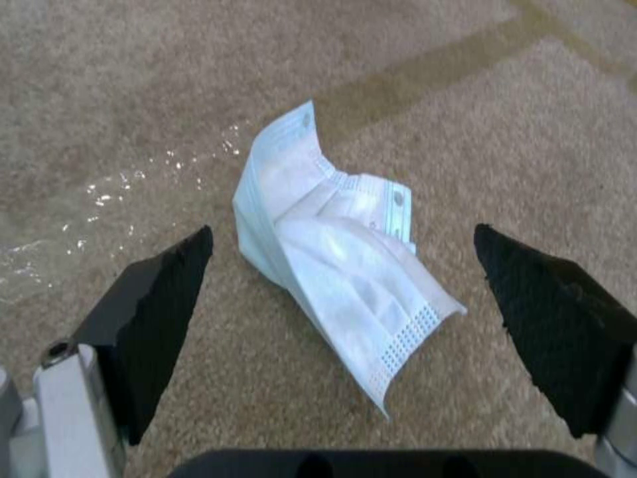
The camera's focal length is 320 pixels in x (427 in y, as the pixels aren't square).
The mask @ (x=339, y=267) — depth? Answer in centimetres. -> That's 15.0 centimetres.
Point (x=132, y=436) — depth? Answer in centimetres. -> That's 7.6 centimetres.
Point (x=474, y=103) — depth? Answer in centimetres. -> That's 29.6 centimetres.
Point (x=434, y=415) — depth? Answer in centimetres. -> That's 15.3 centimetres.
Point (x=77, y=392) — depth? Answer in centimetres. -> That's 6.2 centimetres.
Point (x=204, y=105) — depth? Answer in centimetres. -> That's 22.2 centimetres.
